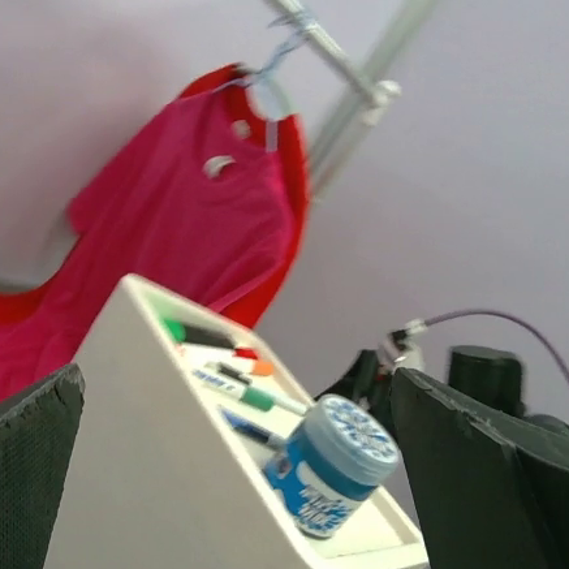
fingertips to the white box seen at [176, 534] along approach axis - 1.1 centimeters
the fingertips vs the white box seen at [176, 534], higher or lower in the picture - higher
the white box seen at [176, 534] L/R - left
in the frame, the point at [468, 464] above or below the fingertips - below
